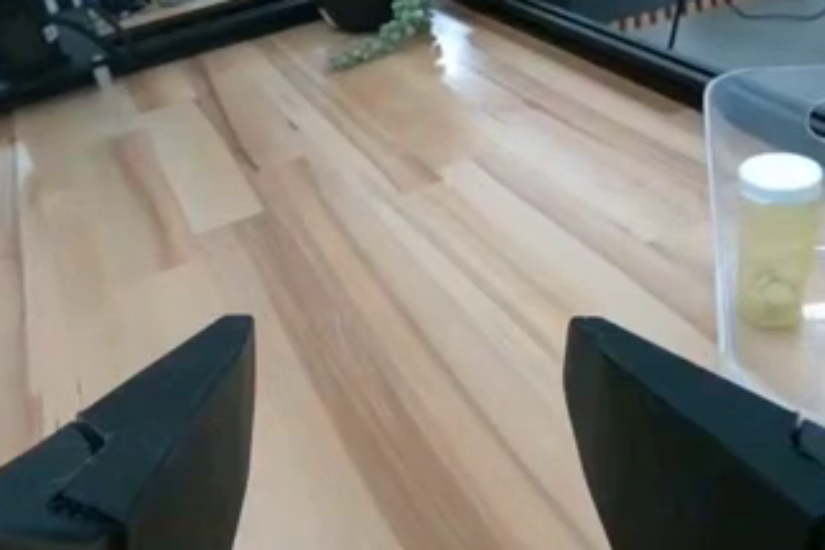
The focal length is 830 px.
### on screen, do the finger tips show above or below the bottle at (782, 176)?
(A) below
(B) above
A

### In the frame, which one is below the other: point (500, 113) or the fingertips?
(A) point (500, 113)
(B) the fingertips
B

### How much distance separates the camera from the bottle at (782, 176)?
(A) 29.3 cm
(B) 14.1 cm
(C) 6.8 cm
A

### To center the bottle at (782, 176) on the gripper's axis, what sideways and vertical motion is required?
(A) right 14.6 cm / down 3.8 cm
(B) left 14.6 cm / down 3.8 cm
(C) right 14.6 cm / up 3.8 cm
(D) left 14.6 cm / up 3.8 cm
A

